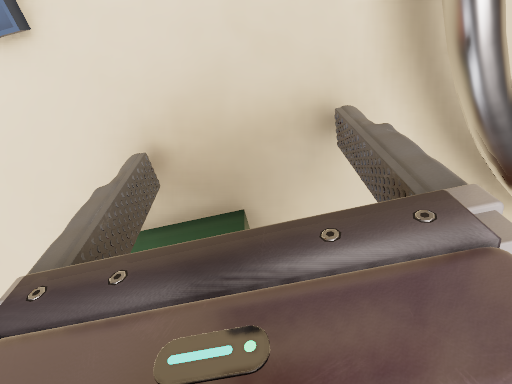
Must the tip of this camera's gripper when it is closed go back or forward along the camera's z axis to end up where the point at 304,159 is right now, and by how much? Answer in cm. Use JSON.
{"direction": "forward", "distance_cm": 3.0}

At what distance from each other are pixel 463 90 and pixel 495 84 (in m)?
0.012

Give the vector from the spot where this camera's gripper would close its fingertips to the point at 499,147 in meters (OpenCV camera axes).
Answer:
(0.133, 0.002, -0.024)

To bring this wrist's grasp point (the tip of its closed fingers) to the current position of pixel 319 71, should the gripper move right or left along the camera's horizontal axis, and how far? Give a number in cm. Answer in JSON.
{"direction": "right", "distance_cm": 4.6}

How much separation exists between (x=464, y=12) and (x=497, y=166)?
0.087 meters

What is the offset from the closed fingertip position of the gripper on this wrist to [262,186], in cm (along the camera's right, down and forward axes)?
(1.3, 2.1, 4.0)

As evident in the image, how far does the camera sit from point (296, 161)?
0.215m

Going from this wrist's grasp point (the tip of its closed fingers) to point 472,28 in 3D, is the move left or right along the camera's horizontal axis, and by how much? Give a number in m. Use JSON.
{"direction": "right", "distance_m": 0.098}

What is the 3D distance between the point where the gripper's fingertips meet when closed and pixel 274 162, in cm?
3.7

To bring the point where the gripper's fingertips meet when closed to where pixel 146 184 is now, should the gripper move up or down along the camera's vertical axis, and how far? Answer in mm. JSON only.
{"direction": "down", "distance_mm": 21}

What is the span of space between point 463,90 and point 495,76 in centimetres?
1.3

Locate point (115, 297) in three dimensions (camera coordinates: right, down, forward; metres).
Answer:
(-0.031, 0.023, 0.067)

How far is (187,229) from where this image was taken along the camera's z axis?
22.7 cm

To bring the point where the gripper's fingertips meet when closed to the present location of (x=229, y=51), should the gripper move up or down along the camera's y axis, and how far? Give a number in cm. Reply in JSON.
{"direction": "up", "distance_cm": 5.5}

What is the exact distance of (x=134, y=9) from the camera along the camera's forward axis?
6.49 inches

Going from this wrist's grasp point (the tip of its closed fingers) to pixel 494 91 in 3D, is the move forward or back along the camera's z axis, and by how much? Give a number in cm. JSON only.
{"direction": "back", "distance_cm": 4.2}

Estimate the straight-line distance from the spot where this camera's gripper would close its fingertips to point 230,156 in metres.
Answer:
0.028

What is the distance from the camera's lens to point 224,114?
196mm

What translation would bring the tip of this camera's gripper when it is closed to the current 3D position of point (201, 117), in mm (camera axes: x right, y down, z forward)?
(-27, -22, 12)

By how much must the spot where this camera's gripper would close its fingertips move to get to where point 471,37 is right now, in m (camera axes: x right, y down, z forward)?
(0.099, -0.040, -0.053)
